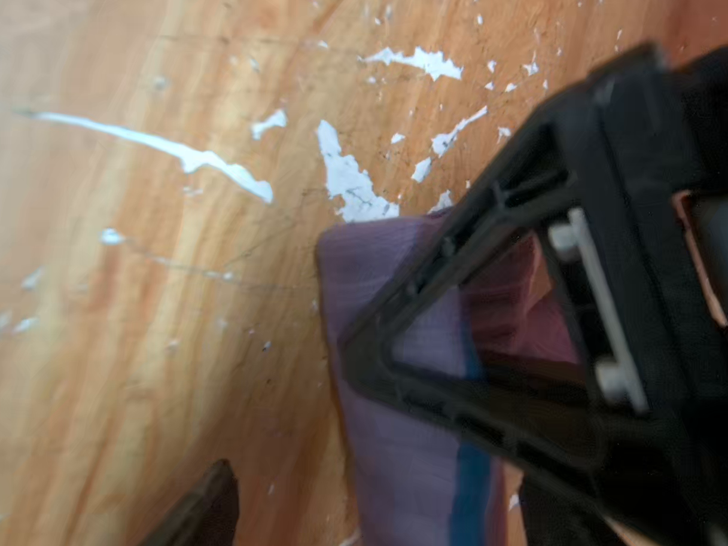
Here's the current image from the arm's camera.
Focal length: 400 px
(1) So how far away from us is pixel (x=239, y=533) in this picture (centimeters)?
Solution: The depth is 12.1 centimeters.
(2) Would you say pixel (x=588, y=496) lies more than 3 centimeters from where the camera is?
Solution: Yes.
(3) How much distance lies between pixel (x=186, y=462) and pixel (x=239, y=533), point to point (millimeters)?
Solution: Just about 28 millimeters.
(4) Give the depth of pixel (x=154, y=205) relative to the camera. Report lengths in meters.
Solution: Pixel (x=154, y=205) sits about 0.096 meters away.
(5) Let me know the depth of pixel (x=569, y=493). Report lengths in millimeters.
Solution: Approximately 67 millimeters.
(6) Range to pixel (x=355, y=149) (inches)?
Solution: About 4.7 inches.
